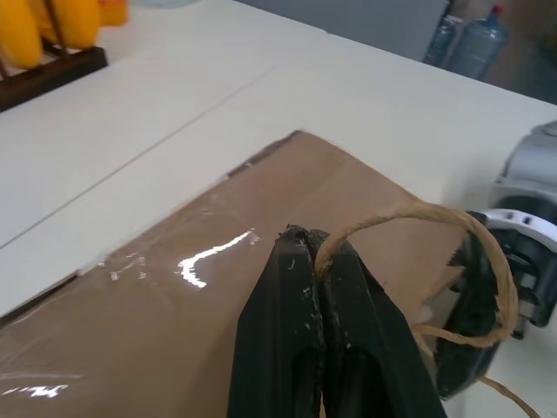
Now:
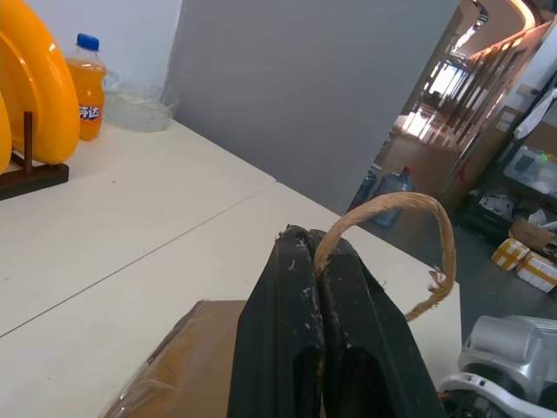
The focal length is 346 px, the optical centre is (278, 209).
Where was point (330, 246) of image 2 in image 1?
on the gripper
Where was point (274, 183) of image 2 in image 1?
[325, 35]
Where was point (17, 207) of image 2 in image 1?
[67, 95]
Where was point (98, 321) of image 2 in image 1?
[157, 180]
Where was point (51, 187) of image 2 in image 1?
[93, 73]
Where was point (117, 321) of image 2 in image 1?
[175, 178]
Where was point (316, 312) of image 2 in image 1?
on the gripper
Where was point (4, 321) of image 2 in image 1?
[76, 187]
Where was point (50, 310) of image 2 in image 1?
[112, 175]
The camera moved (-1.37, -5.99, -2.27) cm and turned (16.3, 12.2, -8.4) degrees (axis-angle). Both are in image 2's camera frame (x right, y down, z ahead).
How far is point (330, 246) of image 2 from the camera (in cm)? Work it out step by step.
In image 1: it moves with the camera, so can't triangulate
Depth by eye ≈ 7.6 cm
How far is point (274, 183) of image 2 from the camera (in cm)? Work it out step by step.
In image 1: (325, 35)
Lens distortion: small
Corrected for the turn = (325, 35) rotated by (-16.3, -12.2, 8.4) degrees = (266, 149)
Parallax in y = 149 - 183 = -34 px
Pixels from centre = 149 - 209 = -60 px
Depth = (focal length · move down - pixels from centre · move ahead) / parallax = (346 · (-5.99) - (-60) · (-2.27)) / (-34) = (-2072.54 - 136.2) / (-34) = -2208.74 / (-34) = 65.0 cm
